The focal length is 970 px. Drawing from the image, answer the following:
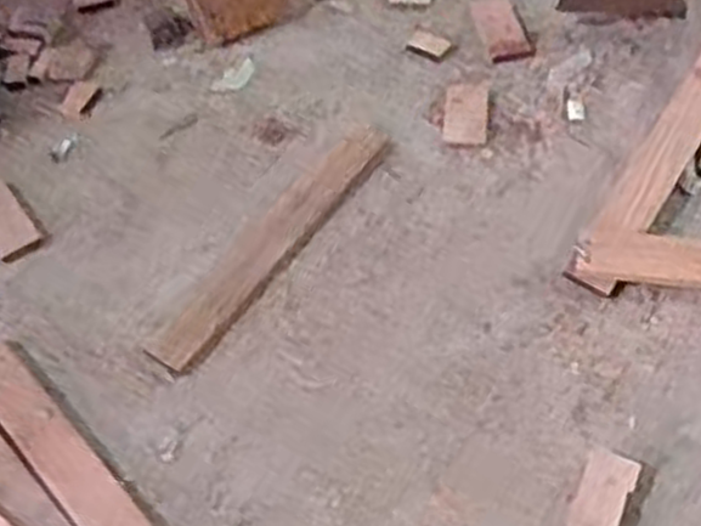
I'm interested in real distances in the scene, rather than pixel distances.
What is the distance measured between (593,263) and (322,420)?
0.22m

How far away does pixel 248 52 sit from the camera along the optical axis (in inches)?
33.97

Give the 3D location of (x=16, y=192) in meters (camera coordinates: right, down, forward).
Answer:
(-0.267, -0.056, 0.770)

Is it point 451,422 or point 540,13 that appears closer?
point 451,422

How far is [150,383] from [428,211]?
0.24 meters

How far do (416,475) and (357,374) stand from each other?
0.277ft

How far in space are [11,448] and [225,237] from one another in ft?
0.72

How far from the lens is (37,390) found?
65.0 centimetres

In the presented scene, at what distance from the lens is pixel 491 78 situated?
2.750 feet

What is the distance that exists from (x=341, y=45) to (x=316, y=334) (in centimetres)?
30.6

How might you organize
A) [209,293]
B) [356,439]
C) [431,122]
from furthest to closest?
[431,122] → [209,293] → [356,439]

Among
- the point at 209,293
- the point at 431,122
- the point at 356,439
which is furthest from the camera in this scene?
the point at 431,122

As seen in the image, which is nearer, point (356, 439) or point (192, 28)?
point (356, 439)

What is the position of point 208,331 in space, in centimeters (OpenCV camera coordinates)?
(-10.1, 4.8, 69.0)

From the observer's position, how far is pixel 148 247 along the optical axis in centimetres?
73.8

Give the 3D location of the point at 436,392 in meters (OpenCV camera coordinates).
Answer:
(0.058, 0.087, 0.653)

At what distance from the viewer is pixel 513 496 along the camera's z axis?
1.999 ft

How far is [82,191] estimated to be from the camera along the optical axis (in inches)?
30.40

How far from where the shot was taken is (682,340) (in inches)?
26.39

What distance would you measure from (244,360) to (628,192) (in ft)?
1.05

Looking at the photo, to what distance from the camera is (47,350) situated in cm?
68.3

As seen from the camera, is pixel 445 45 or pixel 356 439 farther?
pixel 445 45

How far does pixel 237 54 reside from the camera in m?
0.86
